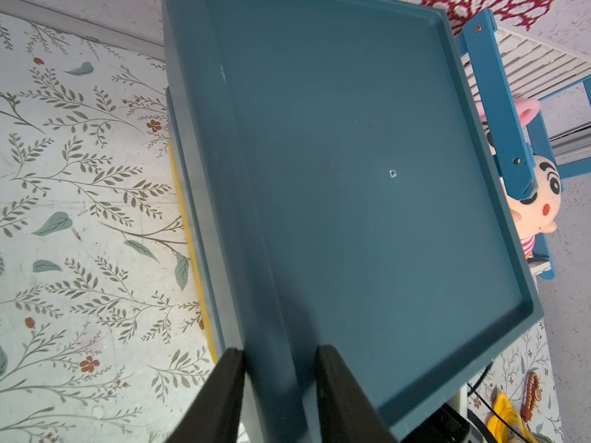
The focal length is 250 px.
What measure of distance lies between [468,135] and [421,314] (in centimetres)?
11.7

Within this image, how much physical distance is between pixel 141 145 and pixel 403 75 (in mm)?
277

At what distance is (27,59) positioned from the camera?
0.247 m

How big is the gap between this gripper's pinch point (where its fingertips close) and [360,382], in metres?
0.030

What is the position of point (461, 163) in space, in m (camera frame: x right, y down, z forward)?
(0.101, -0.033, 0.155)

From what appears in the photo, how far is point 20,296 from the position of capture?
0.217 meters

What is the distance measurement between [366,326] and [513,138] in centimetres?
23.8

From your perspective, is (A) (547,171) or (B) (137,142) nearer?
(B) (137,142)

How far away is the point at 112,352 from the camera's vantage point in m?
0.240

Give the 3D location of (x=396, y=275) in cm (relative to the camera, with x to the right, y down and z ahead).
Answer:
(4.6, 2.3, 11.6)

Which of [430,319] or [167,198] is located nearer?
[430,319]

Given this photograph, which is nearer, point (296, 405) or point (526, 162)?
point (296, 405)

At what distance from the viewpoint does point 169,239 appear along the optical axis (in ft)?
0.915

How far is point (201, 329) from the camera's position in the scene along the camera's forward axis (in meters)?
0.278

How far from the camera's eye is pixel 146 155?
11.11 inches

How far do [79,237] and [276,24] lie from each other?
0.876 feet

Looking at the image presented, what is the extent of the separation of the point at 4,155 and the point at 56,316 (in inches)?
6.07

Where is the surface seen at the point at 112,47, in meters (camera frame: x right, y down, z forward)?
(-0.218, -0.195, 0.286)

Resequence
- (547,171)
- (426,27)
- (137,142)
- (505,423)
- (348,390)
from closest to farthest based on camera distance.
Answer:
(348,390) < (426,27) < (137,142) < (547,171) < (505,423)

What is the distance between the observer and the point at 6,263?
216 millimetres

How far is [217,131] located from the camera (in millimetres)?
93

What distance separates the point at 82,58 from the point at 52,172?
0.130 metres

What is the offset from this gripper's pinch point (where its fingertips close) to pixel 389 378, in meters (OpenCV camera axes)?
(0.041, 0.009, 0.006)

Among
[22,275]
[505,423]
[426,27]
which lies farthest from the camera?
[505,423]

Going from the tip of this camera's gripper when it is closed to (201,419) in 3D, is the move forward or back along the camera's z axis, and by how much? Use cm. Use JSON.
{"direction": "back", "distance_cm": 4.0}

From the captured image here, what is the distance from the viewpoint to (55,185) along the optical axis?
0.241 m

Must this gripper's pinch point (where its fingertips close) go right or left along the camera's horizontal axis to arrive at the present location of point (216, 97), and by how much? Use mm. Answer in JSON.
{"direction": "left", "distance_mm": 28}
